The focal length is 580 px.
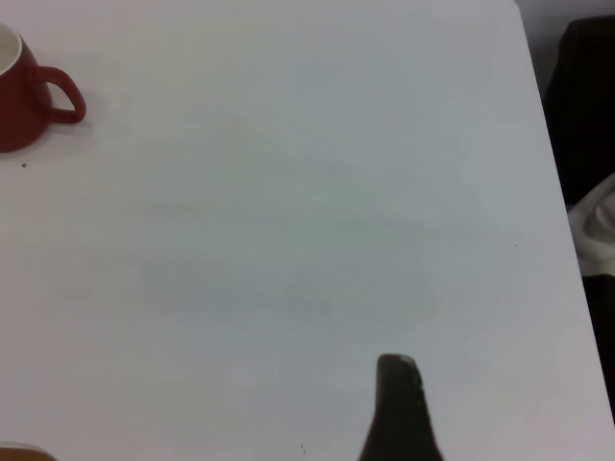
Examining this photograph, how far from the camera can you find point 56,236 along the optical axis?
52.2 centimetres

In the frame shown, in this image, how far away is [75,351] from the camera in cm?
47.2

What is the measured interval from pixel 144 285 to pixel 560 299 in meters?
0.373

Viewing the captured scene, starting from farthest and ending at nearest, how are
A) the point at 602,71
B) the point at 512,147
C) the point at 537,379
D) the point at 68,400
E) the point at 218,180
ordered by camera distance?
the point at 602,71 > the point at 512,147 > the point at 218,180 > the point at 537,379 > the point at 68,400

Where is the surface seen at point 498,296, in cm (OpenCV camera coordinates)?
(17.8, 5.5, 53.3)

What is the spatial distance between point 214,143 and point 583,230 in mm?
600

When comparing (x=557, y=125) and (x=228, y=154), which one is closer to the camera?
(x=228, y=154)

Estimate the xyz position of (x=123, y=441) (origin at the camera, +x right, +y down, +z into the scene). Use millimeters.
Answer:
(-134, 154, 442)

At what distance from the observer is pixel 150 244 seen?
527 mm

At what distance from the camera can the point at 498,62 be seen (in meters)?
0.688

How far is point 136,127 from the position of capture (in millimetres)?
592

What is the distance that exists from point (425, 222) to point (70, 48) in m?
0.421

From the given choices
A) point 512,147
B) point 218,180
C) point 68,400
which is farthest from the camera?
point 512,147

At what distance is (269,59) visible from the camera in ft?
2.156

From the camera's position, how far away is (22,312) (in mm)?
484

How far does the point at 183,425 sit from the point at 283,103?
345 millimetres

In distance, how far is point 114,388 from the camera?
461 millimetres

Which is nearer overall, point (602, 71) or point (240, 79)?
point (240, 79)

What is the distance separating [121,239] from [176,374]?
0.136 metres

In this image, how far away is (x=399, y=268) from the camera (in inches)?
21.19

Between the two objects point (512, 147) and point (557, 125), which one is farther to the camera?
point (557, 125)

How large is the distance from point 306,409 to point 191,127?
0.305 metres

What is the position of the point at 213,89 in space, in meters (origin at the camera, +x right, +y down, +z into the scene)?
(-0.094, -0.156, 0.626)
